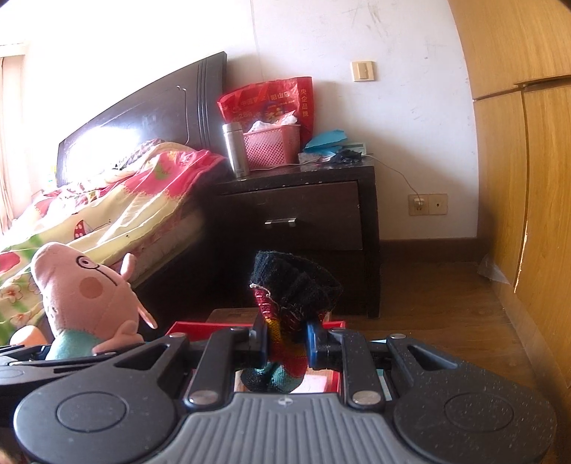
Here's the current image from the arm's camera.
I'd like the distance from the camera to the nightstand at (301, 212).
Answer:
766 mm
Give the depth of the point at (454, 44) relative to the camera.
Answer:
748 mm
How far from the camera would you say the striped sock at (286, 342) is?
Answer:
104 mm
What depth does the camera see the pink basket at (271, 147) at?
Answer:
917 mm
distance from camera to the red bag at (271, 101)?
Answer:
1008 mm
